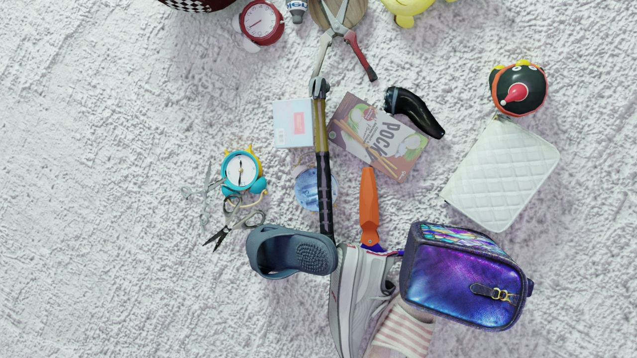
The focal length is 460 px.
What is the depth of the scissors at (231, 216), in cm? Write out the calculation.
Edge pixels: (202, 245), (266, 190)
Physical size across the line of sight ≈ 17.8 cm
Apparent size = √((266 − 202)² + (245 − 190)²) = 84 px
Depth = focal length × physical size / apparent size = 460 × 17.8 / 84 = 97.5 cm
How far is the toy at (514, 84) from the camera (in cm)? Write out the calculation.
Edge pixels: (489, 87), (548, 87)
Physical size across the line of sight ≈ 10.3 cm
Apparent size = 548 − 489 = 59 px
Depth = focal length × physical size / apparent size = 460 × 10.3 / 59 = 80.3 cm
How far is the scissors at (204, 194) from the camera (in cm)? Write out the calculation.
Edge pixels: (210, 161), (202, 232)
Physical size across the line of sight ≈ 15.4 cm
Apparent size = √((210 − 202)² + (232 − 161)²) = 71 px
Depth = focal length × physical size / apparent size = 460 × 15.4 / 71 = 99.8 cm
